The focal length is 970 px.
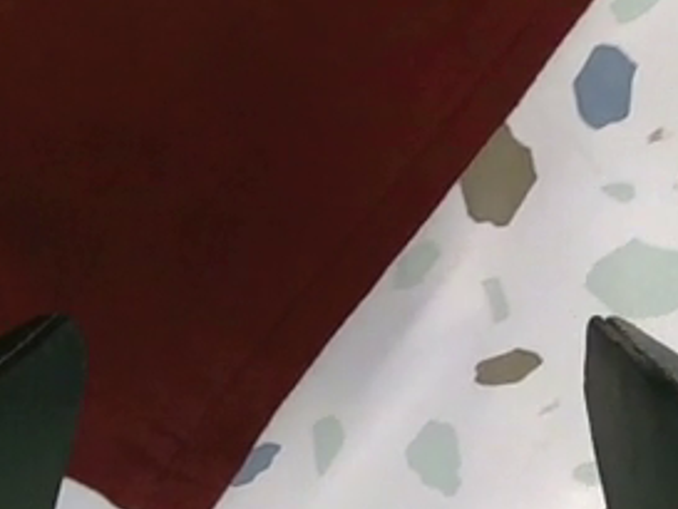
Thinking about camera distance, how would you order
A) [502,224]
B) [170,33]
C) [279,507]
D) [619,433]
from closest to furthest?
1. [619,433]
2. [170,33]
3. [502,224]
4. [279,507]

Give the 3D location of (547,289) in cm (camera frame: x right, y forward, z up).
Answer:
(4.2, 19.4, -0.7)

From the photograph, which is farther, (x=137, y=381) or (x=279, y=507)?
(x=279, y=507)

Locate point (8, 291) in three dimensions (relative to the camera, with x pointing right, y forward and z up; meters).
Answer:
(-0.060, 0.179, -0.007)

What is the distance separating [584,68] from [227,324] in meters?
0.082

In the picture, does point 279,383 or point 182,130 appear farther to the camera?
point 279,383

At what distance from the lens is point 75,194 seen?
0.564 feet

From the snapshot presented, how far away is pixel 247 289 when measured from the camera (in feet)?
0.605

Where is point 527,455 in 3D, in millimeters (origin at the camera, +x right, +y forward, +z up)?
(41, 213, -44)

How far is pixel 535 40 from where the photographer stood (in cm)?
16.8

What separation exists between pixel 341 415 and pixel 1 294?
71 millimetres

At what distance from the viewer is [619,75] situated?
0.174 meters

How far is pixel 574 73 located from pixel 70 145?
0.296 ft

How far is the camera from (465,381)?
20.2cm

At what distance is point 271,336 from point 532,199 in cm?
5.7

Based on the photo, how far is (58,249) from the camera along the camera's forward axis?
6.94 inches

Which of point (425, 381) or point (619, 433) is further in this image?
point (425, 381)

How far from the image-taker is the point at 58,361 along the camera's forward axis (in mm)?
138

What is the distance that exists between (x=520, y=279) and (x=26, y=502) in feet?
0.338

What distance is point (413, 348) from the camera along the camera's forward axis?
0.645ft

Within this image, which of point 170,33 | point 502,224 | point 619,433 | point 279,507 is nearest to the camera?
point 619,433

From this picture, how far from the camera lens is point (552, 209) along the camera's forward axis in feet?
0.609
